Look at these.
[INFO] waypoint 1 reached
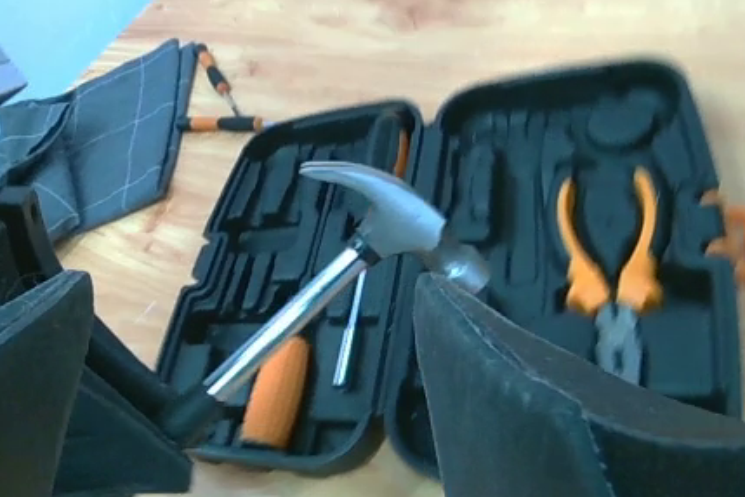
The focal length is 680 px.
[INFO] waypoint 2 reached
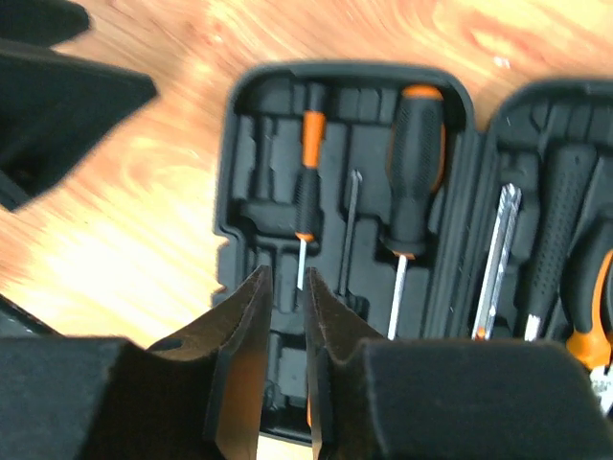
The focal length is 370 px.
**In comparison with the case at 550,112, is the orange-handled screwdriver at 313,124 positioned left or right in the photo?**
left

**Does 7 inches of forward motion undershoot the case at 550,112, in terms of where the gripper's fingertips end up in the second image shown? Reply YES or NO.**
NO.

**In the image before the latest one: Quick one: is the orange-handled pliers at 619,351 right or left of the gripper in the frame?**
right

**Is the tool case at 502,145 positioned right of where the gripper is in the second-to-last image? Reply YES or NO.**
YES.

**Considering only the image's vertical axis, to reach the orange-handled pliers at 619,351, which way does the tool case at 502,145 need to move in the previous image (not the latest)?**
down

